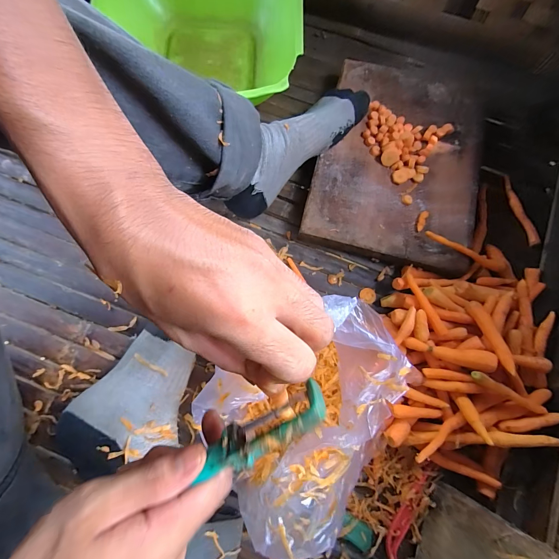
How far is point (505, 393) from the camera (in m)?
0.34
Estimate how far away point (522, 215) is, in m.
0.45
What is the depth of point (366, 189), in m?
0.42
